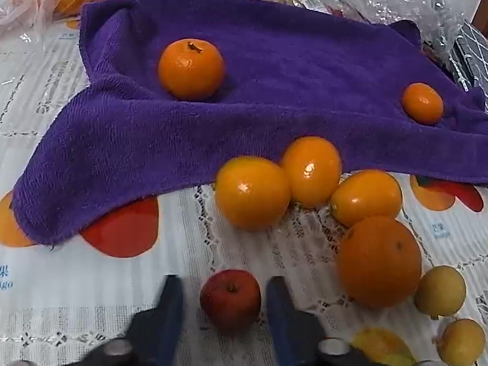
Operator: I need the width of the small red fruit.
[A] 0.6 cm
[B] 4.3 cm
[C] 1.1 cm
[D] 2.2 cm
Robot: D
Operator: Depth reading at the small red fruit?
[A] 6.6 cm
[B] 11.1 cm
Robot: B
